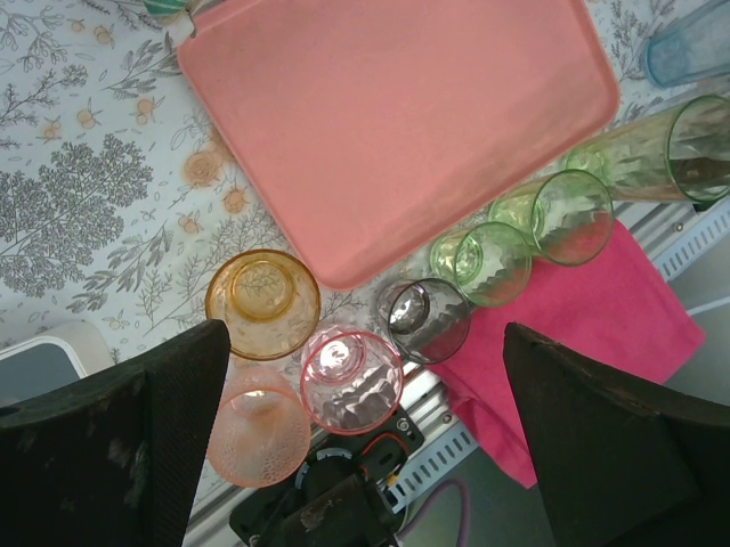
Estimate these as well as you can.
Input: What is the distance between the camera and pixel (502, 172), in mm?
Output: Around 456 millimeters.
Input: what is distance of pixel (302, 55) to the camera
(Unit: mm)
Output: Pixel (302, 55) sits about 399 millimeters away.
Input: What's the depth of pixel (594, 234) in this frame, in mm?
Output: I'd say 402 millimeters.
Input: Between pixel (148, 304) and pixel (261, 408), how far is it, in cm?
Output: Best guess: 14.6 centimeters.
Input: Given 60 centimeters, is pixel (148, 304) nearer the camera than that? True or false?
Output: True
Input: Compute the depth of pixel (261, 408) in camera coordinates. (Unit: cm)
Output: About 33.6 centimeters from the camera.
